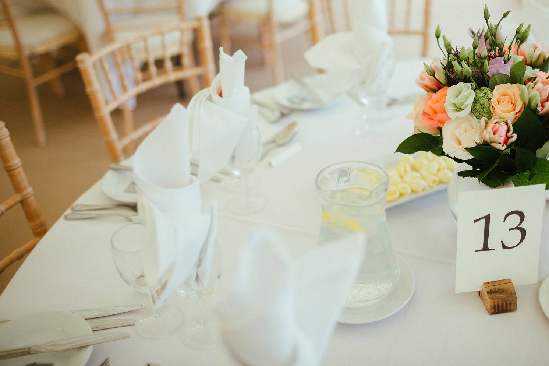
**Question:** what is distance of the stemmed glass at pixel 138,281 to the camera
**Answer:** The depth is 100.3 centimeters.

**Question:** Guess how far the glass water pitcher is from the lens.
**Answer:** It's 100.5 centimeters away.

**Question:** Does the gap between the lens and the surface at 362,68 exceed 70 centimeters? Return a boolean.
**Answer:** True

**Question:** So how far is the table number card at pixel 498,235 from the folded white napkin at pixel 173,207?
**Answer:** Just about 45.7 centimeters.

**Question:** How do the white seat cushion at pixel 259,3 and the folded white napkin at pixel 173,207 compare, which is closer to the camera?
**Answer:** The folded white napkin is closer.

